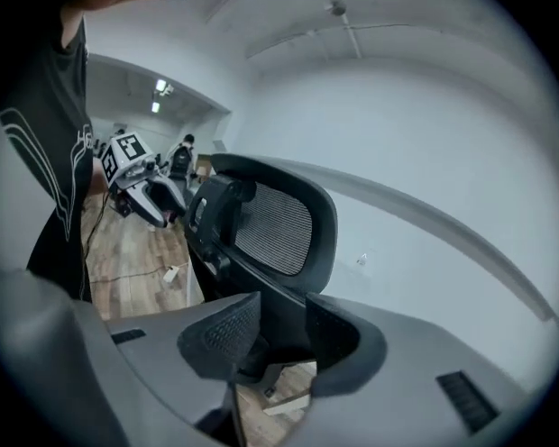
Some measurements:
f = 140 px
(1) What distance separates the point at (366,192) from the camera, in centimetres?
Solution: 94.1 centimetres.
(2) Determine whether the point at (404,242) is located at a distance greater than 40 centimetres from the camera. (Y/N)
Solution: Y.
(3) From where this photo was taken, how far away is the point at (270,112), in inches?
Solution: 56.6 inches.
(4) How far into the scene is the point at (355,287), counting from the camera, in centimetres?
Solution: 93.8 centimetres.
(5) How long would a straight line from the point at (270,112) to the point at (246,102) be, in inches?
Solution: 29.3 inches.
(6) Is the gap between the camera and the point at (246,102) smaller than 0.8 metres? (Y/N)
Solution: N.
